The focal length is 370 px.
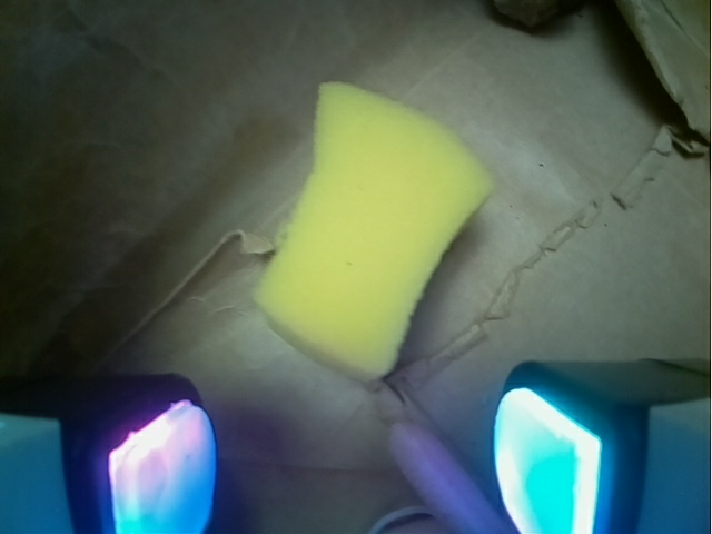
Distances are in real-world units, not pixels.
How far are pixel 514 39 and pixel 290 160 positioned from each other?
0.263ft

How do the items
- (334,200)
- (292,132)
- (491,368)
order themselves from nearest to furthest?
(334,200) < (491,368) < (292,132)

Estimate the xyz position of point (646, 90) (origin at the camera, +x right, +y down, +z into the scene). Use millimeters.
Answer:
(92, -54, 98)

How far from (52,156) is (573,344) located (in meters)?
0.126

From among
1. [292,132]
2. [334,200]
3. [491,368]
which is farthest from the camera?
[292,132]

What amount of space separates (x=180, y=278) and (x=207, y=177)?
0.030 meters

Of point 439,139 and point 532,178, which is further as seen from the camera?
point 532,178

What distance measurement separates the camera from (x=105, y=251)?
3.75 inches

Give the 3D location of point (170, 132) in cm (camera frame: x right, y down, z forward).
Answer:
(-4.4, -3.6, 9.3)

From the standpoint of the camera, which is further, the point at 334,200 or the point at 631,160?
the point at 631,160

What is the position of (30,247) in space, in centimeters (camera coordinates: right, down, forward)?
(-7.0, -0.6, 7.8)

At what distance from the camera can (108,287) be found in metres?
0.098

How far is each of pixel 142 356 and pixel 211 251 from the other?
34 mm

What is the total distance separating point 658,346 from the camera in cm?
8.4

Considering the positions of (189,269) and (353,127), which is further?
(189,269)

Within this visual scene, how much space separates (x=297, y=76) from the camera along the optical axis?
0.106 m

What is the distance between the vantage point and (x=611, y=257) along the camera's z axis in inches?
3.55

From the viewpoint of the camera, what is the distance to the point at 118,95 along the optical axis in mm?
79

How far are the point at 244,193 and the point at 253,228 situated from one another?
0.038ft

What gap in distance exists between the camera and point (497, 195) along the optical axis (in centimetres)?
9.8

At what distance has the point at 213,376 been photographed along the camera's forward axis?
9.5cm

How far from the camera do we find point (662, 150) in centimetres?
9.2
